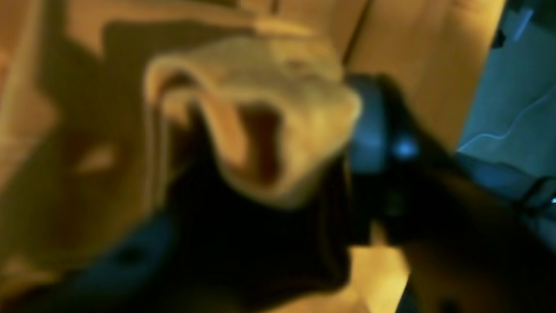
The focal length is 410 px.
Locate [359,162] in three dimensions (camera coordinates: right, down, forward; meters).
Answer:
(0.018, 0.001, 0.089)

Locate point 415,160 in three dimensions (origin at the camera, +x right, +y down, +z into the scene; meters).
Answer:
(0.030, 0.001, 0.085)

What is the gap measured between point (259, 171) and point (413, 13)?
98 millimetres

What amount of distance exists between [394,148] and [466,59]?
0.107 m

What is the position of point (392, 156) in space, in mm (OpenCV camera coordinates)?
(25, 0, 87)

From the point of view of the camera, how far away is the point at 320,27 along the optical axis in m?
0.139

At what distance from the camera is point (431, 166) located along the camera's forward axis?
0.271 ft

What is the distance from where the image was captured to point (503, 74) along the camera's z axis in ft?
4.045

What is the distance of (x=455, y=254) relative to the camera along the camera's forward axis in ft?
0.224

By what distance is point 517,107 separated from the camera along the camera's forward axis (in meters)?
1.288

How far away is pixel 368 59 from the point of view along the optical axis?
0.484 feet

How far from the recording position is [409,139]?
0.287 feet

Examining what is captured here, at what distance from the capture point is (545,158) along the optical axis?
140.7 cm

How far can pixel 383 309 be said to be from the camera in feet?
0.596
